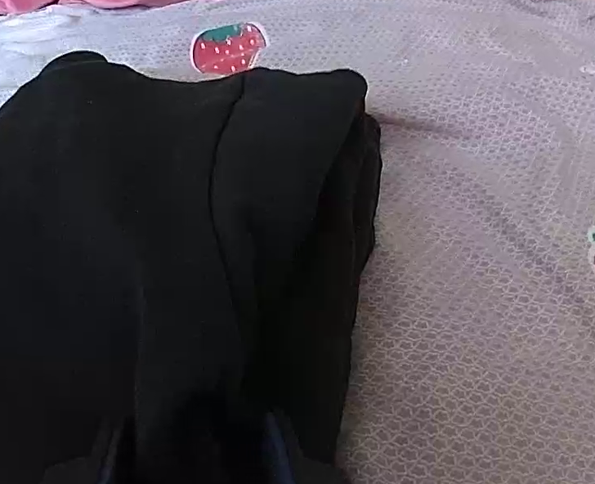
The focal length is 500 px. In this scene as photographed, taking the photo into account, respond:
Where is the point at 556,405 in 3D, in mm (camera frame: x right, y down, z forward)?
(89, 50, 145)

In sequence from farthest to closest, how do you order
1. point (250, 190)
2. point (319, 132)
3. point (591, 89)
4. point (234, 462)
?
point (591, 89), point (319, 132), point (250, 190), point (234, 462)

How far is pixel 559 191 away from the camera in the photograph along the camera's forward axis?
21.9 centimetres

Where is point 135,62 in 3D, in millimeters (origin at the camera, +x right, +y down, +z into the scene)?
(-125, -149, 374)

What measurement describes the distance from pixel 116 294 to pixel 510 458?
5.06 inches

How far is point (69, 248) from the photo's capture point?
0.496 ft

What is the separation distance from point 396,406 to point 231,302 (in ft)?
0.21

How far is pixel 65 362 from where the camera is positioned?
127 mm

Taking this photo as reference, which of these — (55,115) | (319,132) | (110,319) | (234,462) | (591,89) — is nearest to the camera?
(234,462)

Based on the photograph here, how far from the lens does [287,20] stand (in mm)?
381

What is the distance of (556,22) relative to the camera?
1.212 ft

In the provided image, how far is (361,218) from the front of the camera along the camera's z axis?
0.644 ft

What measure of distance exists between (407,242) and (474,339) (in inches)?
2.09

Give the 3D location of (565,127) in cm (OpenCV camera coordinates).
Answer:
(15.5, -6.7, 25.3)

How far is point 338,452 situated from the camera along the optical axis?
139 millimetres

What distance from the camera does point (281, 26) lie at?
0.37m

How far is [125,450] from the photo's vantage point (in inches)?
3.80

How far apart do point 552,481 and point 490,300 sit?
0.07 meters

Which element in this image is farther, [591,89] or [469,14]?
[469,14]

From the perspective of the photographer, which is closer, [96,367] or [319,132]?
[96,367]

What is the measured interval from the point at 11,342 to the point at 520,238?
198 mm

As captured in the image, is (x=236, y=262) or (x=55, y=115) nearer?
(x=236, y=262)

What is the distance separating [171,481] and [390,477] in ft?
0.21
